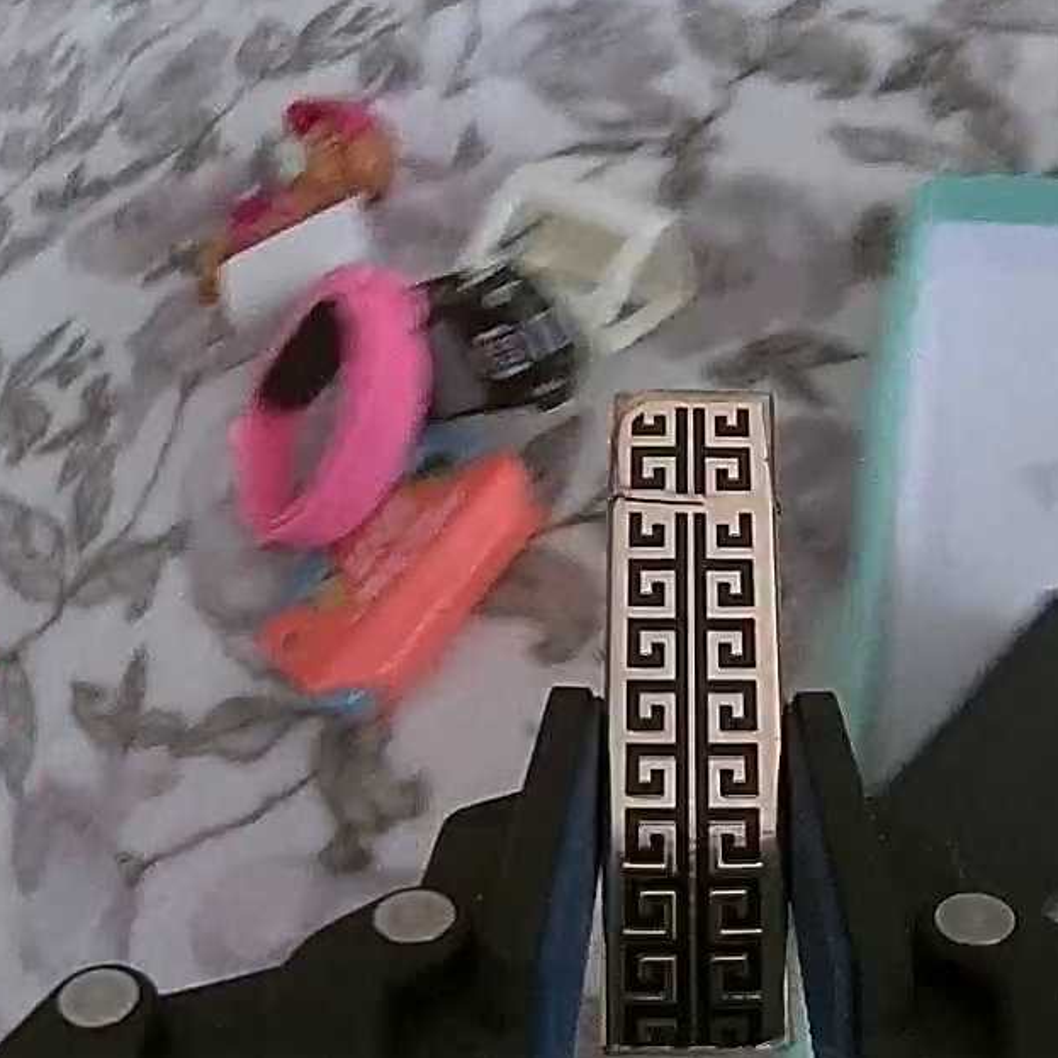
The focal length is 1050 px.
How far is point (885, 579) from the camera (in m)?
0.209
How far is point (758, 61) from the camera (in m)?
0.318
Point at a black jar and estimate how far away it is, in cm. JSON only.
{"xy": [506, 337], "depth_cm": 22.3}
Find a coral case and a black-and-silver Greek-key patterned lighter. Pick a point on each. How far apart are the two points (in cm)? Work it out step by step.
Coral case: at (405, 574), depth: about 22.1 cm
Black-and-silver Greek-key patterned lighter: at (690, 710), depth: about 11.4 cm
Offset across the image: about 6.1 cm
Depth offset = 22.1 - 11.4 = 10.7 cm
Distance = sqrt(offset across the image^2 + depth offset^2) = sqrt(6.1^2 + 10.7^2) = 12.3 cm
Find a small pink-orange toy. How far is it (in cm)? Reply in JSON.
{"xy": [303, 175], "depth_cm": 29.8}
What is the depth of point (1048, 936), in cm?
7.6
